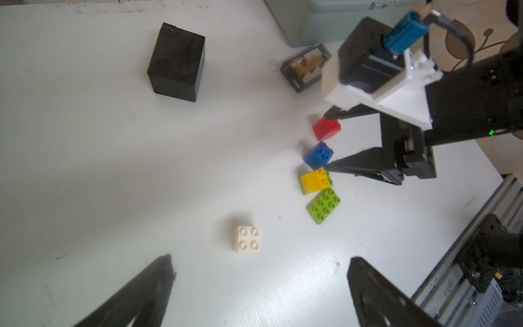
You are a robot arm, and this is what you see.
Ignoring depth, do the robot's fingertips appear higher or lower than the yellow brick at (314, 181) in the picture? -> lower
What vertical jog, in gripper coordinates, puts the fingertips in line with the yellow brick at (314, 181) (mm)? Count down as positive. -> 77
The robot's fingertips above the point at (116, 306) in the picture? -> yes
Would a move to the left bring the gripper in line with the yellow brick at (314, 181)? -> no
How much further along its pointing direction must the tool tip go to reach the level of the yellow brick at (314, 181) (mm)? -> 198
